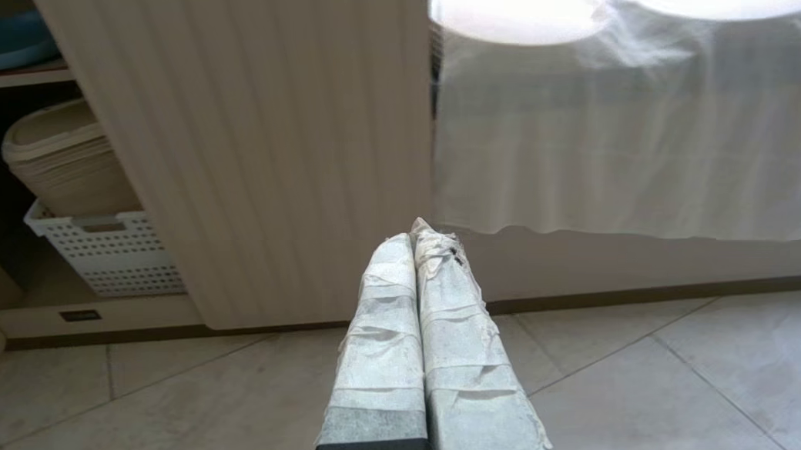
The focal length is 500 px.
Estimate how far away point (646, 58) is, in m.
0.59
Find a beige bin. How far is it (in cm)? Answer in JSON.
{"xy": [58, 154], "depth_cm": 73.6}
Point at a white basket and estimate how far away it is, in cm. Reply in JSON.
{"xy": [109, 246], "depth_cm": 84.1}
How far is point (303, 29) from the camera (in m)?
0.53
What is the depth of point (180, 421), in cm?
82.1
